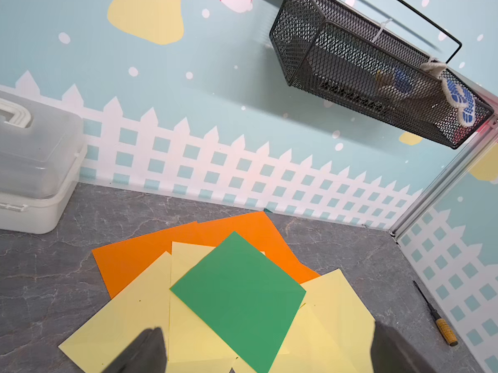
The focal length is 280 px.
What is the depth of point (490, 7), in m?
0.552
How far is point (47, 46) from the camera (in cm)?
41.8
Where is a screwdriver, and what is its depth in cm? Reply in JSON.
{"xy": [443, 327], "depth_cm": 64.5}
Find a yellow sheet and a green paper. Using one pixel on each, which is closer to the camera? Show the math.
Yellow sheet: pixel (341, 312), depth ≈ 56.5 cm
Green paper: pixel (236, 289), depth ≈ 49.9 cm
Compare the depths: 49.9 < 56.5
Closer to the camera: green paper
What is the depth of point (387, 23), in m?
0.516
